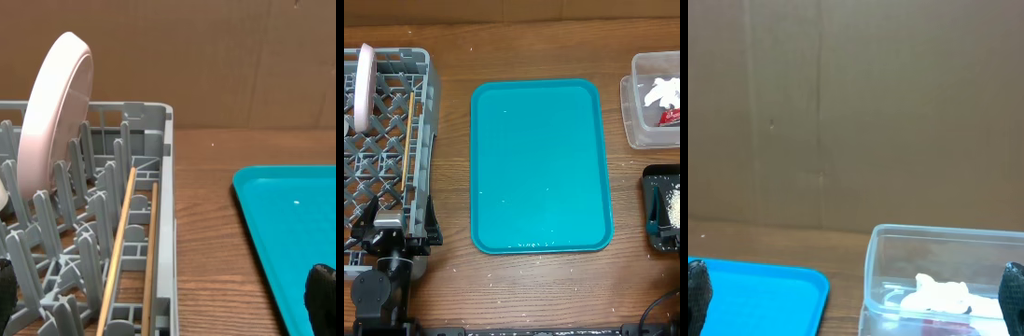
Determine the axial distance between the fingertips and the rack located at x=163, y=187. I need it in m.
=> 0.145 meters
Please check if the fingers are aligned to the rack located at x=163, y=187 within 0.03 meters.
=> no
